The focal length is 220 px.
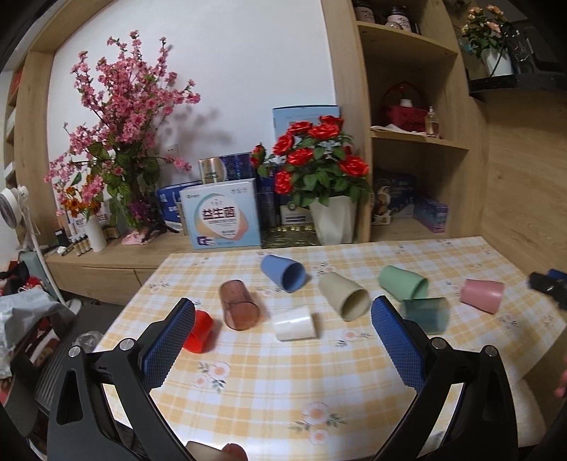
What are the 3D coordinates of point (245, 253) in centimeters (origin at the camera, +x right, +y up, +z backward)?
(-11.8, -5.5, -68.4)

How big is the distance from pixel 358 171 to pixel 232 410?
574 mm

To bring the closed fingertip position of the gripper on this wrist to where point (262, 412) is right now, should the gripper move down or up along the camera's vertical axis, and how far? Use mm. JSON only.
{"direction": "down", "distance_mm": 212}

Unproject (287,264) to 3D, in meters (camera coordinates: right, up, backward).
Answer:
(0.011, -0.062, -0.469)

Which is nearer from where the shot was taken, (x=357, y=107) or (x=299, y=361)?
(x=299, y=361)

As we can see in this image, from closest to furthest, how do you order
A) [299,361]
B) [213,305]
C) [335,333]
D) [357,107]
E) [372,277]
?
1. [299,361]
2. [335,333]
3. [213,305]
4. [372,277]
5. [357,107]

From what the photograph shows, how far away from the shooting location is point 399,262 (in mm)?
552

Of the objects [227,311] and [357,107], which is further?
[357,107]

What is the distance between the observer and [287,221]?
93.4 centimetres

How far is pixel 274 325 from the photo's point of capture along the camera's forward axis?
0.34 metres

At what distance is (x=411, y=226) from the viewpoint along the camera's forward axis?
81.9 cm

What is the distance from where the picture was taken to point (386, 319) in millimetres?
93

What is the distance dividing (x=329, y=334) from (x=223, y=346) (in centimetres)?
19.3

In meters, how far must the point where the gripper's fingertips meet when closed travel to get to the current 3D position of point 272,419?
0.23

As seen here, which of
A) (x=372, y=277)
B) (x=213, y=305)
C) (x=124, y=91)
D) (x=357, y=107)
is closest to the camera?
(x=213, y=305)

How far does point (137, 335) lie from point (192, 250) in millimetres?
464

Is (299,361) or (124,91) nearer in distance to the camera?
(299,361)

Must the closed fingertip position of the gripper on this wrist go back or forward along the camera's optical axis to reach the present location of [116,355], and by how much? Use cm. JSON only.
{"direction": "back", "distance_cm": 7.4}

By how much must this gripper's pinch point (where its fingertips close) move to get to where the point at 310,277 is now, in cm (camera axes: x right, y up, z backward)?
(7.0, -7.0, -40.5)

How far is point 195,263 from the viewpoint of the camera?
642 millimetres

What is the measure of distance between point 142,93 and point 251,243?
0.77 meters

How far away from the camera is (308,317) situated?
0.33 metres

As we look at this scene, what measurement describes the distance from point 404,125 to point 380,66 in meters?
0.33

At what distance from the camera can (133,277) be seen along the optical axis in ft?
2.42

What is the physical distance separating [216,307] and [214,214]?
381 mm

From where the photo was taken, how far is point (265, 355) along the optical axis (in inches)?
12.97

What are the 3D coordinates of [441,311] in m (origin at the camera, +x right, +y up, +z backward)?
(0.273, -0.131, -0.286)
